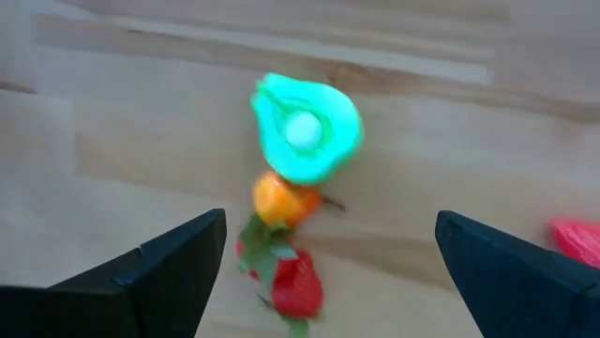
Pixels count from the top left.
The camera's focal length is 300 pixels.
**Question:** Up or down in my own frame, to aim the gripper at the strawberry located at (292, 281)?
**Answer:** Down.

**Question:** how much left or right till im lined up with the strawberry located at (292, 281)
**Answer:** Left: 1.5 centimeters.

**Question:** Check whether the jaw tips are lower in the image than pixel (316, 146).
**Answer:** Yes.

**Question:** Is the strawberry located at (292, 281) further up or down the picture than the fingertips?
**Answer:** Down.

